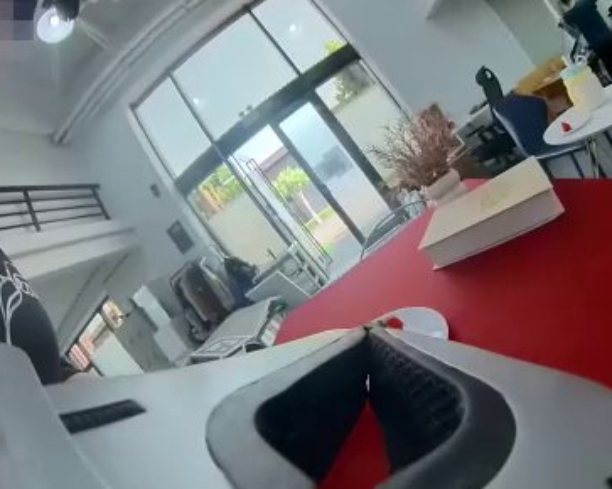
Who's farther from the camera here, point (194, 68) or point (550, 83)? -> point (194, 68)
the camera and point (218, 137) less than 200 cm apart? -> no
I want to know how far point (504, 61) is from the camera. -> 243 cm
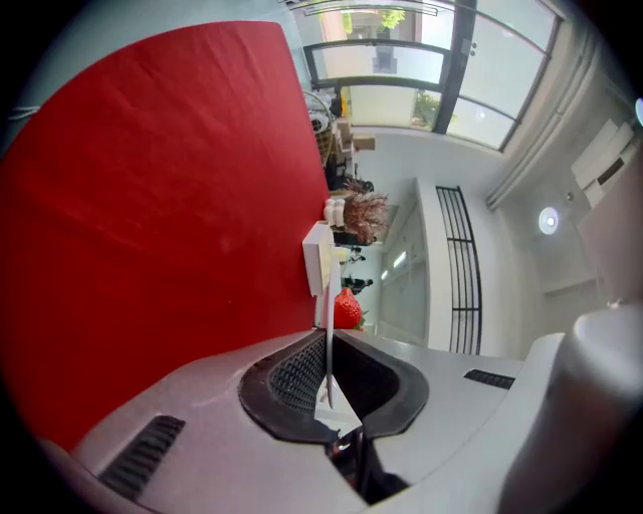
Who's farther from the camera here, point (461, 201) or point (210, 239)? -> point (461, 201)
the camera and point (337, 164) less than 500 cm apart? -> yes
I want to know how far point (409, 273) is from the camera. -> 399 cm
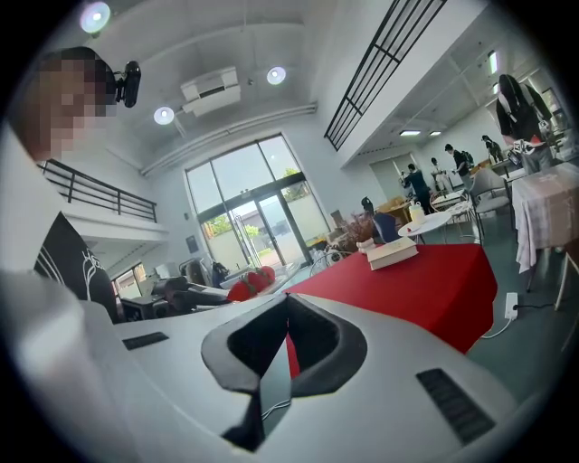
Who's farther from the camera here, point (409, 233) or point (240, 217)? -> point (240, 217)
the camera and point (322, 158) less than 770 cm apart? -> yes
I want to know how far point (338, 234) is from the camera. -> 339 cm
